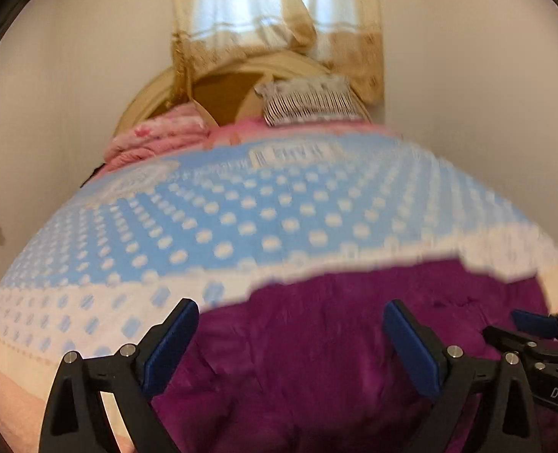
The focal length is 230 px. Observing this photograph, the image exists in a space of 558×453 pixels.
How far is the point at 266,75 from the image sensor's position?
126.3 cm

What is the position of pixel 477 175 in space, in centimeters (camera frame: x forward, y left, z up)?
(113.1, -130.6, 35.8)

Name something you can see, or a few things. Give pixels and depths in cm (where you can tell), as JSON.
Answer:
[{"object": "curtained window", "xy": [276, 17]}, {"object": "headboard", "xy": [219, 98], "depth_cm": 131.5}, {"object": "striped pillow", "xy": [310, 101], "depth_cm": 117.9}, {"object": "blue-and-white dotted cover", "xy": [249, 215], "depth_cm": 42.2}, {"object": "pink folded blanket", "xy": [154, 139], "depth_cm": 98.4}, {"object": "purple padded garment", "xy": [325, 333], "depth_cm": 19.9}]

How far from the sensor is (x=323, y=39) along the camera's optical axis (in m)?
1.191

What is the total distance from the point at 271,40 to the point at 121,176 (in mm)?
1153

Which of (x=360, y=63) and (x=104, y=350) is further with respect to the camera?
(x=360, y=63)

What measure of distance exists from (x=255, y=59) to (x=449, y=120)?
4.626 ft

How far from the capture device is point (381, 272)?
0.251 meters

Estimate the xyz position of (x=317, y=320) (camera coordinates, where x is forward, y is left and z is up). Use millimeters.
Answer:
(210, -36, -90)

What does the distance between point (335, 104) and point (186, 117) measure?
81.7 centimetres

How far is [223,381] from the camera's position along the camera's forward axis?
16.9 cm

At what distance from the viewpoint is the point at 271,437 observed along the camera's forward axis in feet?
0.409

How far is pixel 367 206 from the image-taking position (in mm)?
414

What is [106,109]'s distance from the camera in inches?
48.84

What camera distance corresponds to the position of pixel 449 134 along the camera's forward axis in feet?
4.317

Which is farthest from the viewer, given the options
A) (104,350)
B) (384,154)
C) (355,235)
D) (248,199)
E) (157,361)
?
(384,154)

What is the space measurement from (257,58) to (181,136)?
2.330ft

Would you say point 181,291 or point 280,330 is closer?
point 280,330
